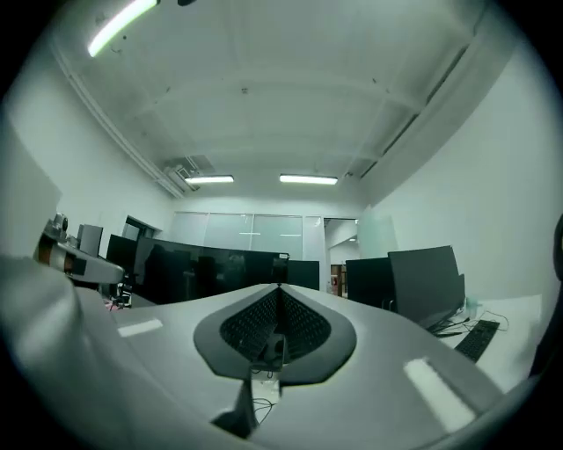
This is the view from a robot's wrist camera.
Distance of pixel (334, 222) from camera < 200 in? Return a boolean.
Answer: True
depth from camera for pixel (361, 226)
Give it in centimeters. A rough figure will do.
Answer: 275 cm.
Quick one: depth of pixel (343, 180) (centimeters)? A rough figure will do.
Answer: 339 cm.
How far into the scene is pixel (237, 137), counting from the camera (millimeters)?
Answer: 2448 mm.
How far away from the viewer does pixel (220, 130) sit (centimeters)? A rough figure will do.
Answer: 224 cm.
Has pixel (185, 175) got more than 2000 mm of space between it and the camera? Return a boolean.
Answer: True
